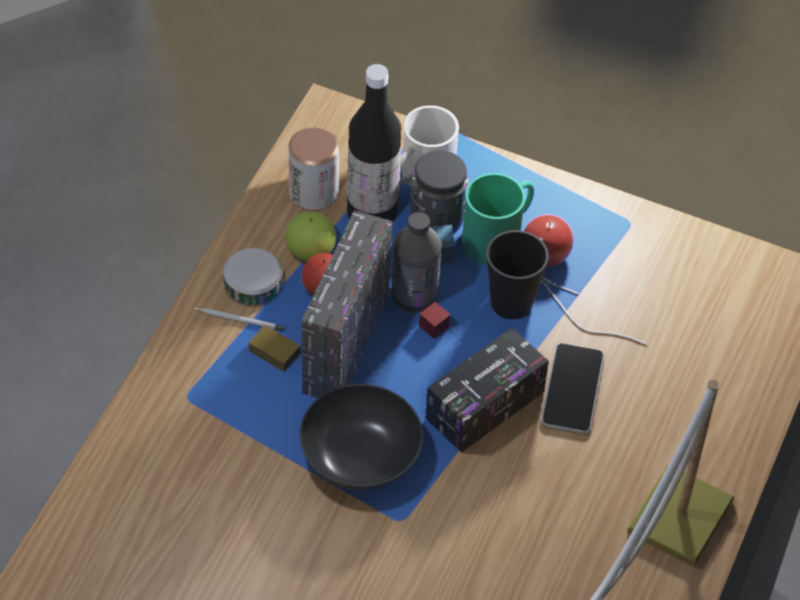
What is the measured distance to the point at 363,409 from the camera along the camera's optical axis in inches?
122.63

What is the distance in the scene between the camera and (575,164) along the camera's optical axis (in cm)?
463.8

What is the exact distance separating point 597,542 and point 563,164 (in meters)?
1.730

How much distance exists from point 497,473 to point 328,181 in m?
0.527

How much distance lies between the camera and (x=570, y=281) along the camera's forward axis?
328.5 centimetres

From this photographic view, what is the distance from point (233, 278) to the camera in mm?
3224

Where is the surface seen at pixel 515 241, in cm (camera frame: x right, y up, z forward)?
(16.5, 8.3, 320.6)

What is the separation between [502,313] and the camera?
127.21 inches

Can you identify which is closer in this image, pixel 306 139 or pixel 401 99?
pixel 306 139

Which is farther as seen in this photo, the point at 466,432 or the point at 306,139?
the point at 306,139

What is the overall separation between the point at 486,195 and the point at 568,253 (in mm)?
148

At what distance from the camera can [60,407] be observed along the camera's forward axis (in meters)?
4.230

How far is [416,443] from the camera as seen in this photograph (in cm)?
306.4

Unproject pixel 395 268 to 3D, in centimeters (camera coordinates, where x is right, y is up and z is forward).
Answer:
(-0.6, 4.5, 318.8)

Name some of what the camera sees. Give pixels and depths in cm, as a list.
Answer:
- mug [492, 211]: 332.9 cm
- box [486, 389]: 307.0 cm

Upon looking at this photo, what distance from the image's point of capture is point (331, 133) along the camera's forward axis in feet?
10.825

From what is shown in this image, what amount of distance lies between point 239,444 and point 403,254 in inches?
13.81

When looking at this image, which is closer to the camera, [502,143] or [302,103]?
[302,103]
